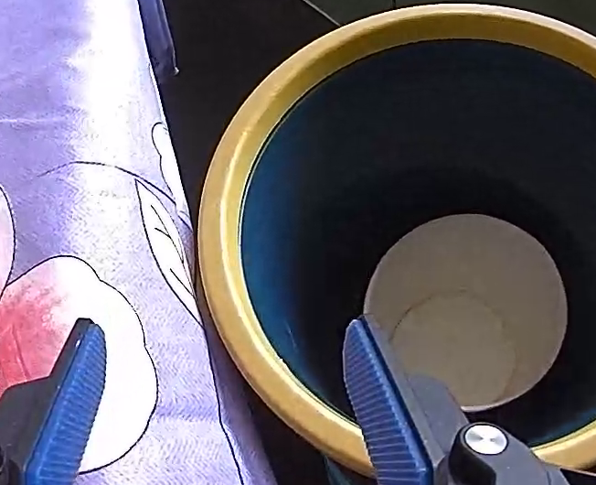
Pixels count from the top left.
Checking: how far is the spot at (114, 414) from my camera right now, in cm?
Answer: 16.5 centimetres
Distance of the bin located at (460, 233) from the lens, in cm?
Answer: 37.8 centimetres
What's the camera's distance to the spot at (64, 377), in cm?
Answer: 9.5 centimetres
